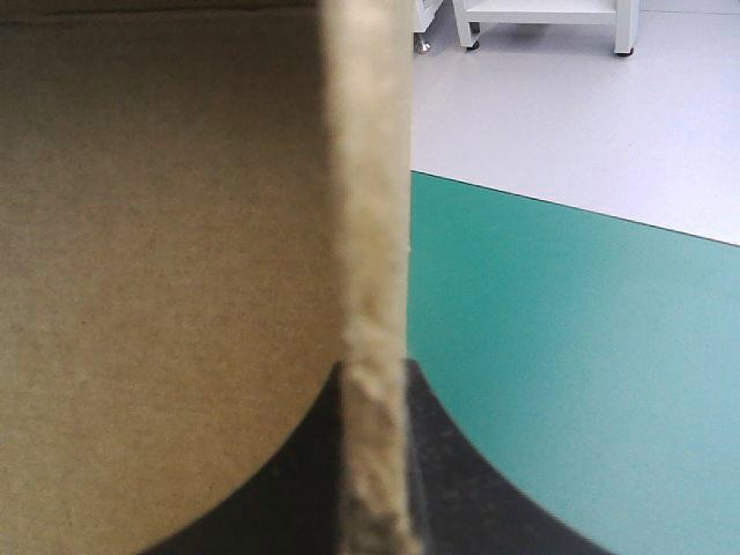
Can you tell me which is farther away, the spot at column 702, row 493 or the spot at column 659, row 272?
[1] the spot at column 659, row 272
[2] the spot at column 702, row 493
1
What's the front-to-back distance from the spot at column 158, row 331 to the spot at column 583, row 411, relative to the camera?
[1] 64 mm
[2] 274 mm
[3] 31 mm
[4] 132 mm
2
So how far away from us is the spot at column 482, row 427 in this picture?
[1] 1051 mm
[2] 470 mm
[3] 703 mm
2
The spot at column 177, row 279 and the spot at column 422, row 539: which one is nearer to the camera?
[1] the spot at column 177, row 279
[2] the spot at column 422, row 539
2
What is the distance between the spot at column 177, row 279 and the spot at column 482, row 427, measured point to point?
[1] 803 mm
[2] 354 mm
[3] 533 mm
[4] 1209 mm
2
